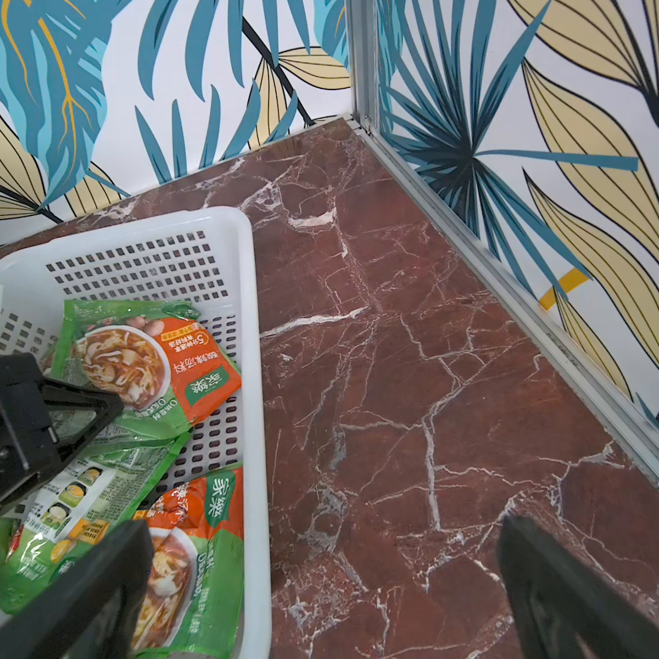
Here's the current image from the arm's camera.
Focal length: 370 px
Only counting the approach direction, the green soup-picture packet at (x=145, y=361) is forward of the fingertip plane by 0.25 m.
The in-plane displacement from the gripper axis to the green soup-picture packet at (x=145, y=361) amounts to 0.17 m to the left and 0.10 m down.
